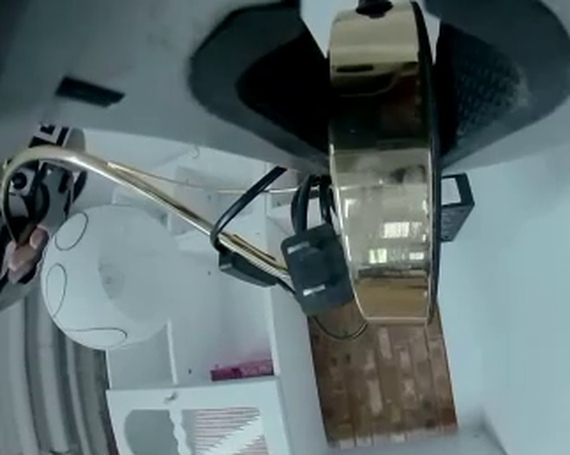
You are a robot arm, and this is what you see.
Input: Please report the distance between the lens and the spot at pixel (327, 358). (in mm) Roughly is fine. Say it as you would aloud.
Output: eight hundred thirty-five millimetres
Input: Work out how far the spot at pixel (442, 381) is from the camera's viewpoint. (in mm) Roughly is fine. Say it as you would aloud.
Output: six hundred forty-eight millimetres
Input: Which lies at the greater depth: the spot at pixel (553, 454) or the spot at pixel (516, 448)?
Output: the spot at pixel (516, 448)
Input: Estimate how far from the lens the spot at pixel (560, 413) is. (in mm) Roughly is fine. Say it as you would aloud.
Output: one hundred sixty-eight millimetres
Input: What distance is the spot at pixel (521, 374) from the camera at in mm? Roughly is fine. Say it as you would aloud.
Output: two hundred ninety-five millimetres
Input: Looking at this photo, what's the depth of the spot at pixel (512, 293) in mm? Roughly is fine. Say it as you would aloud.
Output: three hundred forty-three millimetres
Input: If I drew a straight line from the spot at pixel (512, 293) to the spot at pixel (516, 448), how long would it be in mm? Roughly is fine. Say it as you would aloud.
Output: three hundred fifty-six millimetres
